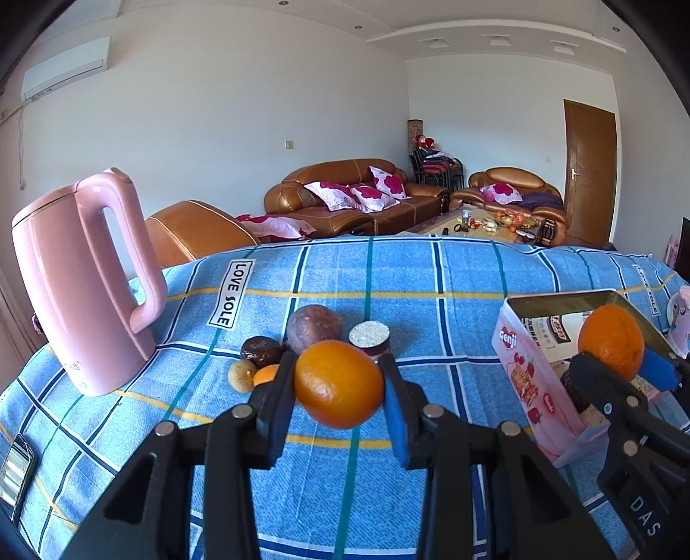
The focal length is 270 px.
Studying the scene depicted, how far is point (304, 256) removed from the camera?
313 mm

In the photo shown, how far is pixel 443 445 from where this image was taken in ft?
0.20

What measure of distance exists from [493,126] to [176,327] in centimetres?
443.4

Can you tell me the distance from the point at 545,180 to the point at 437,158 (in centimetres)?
171.3

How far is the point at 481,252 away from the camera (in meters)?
0.28

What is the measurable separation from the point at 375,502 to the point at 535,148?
438.8 centimetres

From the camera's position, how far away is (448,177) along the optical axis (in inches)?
127.47

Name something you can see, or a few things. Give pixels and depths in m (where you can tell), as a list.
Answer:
- pink kettle (82, 293)
- blue checked cloth (431, 276): 0.276 m
- phone (15, 472)
- dark fruit (261, 351): 0.217 m

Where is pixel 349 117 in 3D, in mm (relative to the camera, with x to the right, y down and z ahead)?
(151, -2216, 2756)

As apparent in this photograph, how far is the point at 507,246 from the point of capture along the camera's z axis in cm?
28.4

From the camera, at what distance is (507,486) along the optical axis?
43 mm

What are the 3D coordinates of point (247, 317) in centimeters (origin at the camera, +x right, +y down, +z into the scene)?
(-9.7, 2.5, 27.3)

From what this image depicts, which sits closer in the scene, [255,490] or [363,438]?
[255,490]

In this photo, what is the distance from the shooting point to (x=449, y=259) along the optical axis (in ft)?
0.92

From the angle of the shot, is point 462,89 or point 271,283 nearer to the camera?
point 271,283

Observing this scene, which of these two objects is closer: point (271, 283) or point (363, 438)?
point (363, 438)

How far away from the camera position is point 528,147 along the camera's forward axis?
2643 mm

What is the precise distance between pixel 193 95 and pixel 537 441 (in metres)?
2.60
